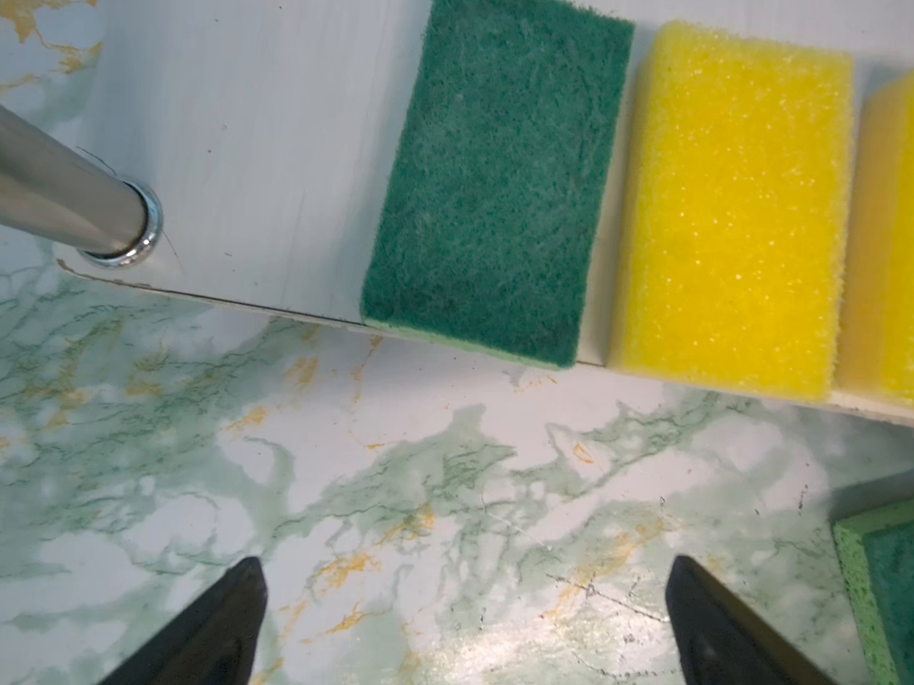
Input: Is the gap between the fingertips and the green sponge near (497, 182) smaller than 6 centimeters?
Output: no
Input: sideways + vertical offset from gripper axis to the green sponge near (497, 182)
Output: right 1.2 centimeters, up 7.1 centimeters
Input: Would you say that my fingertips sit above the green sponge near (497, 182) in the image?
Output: no
